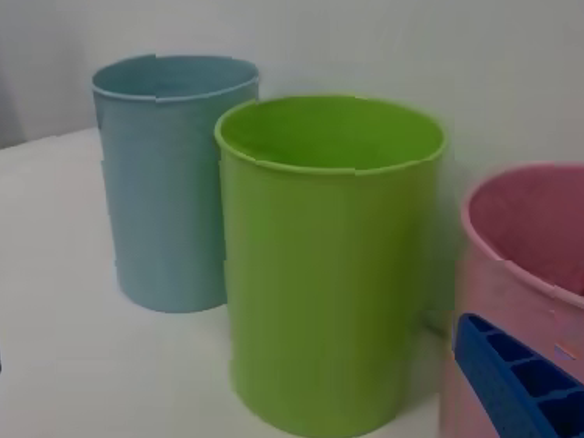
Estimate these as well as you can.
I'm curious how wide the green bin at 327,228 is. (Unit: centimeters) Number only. 14.2
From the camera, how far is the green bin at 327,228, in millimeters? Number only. 384
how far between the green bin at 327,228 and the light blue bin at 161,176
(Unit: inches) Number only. 8.1
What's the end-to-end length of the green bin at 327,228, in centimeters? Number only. 26.5
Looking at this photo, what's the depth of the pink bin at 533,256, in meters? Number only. 0.378
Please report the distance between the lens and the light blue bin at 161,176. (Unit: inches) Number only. 21.6
